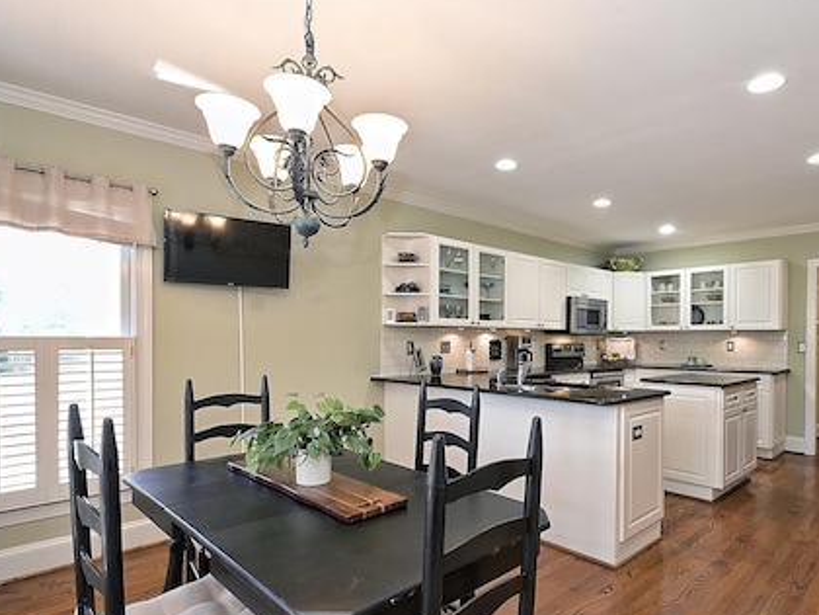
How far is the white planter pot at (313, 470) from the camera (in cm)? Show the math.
Opposite edges: (294, 470), (332, 470)
Actual size ~ 13.5 cm
Size in the image = 332 - 294 = 38 px
Focal length ~ 520 px
Depth = focal length * actual size / size in the image = 520 * 13.5 / 38 = 184.7 cm
